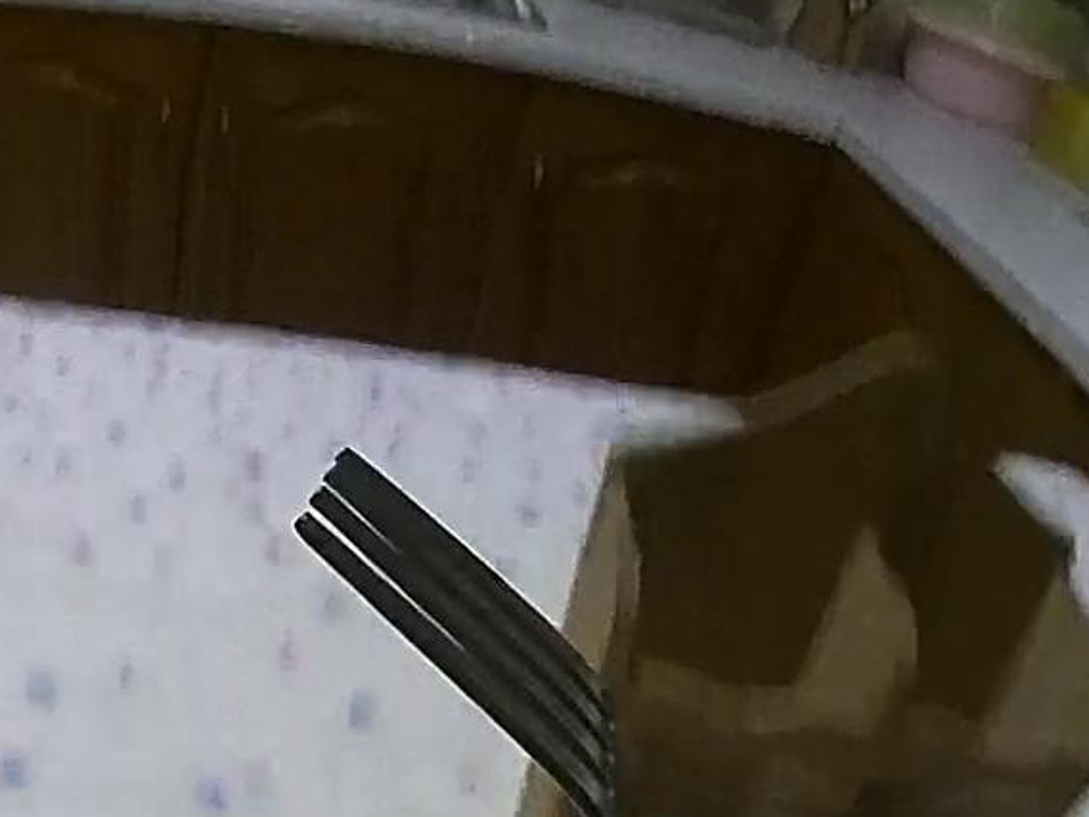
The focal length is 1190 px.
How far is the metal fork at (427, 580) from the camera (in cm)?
12.2
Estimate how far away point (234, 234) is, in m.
1.242
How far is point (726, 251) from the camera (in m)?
1.366
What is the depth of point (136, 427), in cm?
49.6
